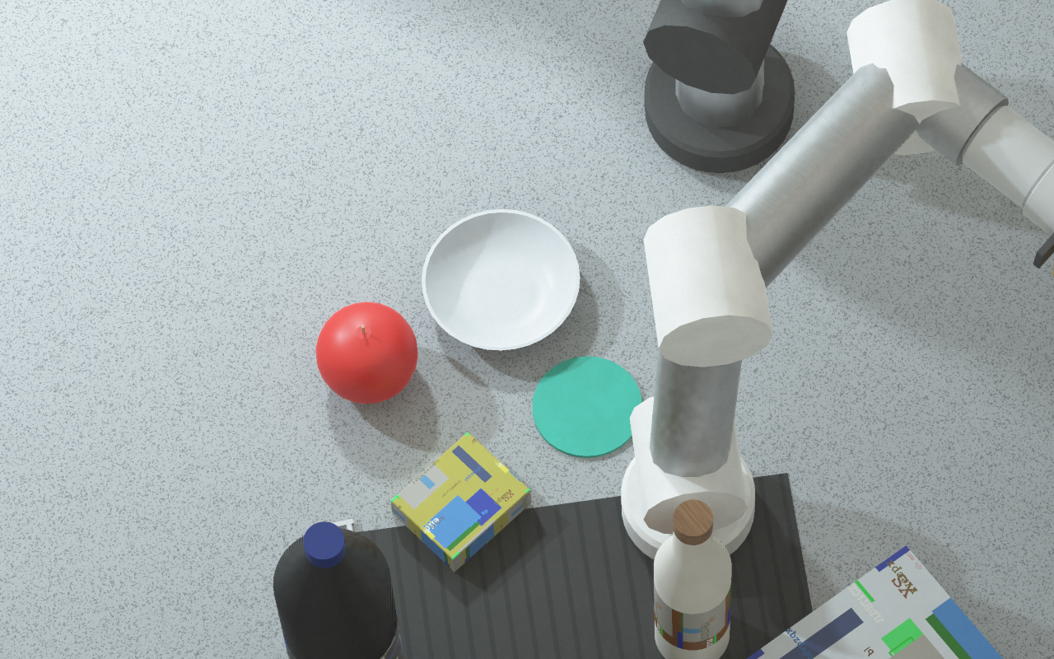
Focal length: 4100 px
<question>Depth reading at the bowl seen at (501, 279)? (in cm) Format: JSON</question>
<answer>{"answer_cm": 342}</answer>
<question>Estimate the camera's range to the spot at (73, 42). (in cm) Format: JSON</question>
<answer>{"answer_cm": 354}</answer>
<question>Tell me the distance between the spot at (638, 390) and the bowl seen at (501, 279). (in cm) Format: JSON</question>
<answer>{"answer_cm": 15}</answer>
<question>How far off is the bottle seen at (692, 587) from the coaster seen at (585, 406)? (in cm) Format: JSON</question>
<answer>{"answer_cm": 28}</answer>
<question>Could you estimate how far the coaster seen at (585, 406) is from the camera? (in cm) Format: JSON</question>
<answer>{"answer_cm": 337}</answer>
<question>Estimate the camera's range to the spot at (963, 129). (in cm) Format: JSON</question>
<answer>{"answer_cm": 304}</answer>
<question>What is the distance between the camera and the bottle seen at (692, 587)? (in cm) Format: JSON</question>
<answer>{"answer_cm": 313}</answer>
